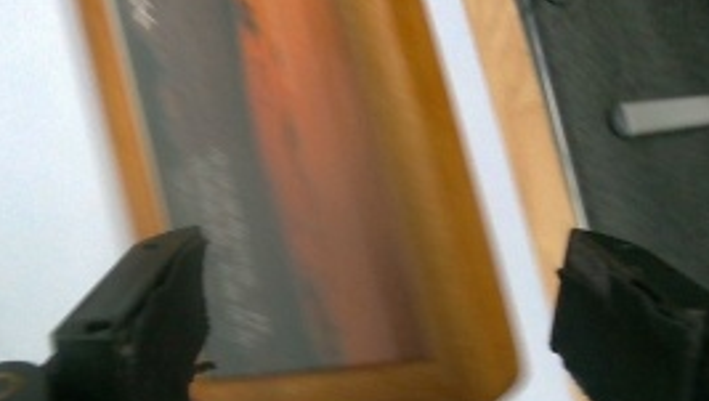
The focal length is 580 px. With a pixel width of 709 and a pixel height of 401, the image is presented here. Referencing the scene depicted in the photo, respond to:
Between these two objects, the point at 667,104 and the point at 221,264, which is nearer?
the point at 221,264

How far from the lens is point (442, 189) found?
12.3 centimetres

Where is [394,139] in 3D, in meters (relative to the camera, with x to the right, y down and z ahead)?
(0.008, -0.013, 0.128)

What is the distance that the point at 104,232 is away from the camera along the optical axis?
0.662 ft

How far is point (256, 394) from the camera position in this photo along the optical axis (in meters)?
0.166

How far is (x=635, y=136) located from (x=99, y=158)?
1332mm

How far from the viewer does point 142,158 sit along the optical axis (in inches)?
7.65

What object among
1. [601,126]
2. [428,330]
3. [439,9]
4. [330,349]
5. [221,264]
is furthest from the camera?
[601,126]

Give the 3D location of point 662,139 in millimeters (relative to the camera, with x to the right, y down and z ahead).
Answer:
(699, -137, 1364)

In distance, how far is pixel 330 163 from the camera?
14.3 centimetres

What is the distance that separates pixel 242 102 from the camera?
161 millimetres

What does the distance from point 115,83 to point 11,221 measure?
5.9cm

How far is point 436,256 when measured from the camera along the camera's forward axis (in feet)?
0.403

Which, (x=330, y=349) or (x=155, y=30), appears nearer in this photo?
(x=330, y=349)

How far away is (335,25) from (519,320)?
0.189m

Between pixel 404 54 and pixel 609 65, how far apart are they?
1.353 metres

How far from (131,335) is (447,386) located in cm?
7.6

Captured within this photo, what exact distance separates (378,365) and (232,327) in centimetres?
5.6

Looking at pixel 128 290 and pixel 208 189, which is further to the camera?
pixel 208 189

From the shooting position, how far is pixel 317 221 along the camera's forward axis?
0.483 feet

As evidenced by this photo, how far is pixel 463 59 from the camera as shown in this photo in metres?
0.292

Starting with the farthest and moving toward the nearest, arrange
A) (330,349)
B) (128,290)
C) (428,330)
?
(330,349), (428,330), (128,290)

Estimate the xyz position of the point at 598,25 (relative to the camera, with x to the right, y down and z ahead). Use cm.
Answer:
(54.1, -38.8, 134.5)
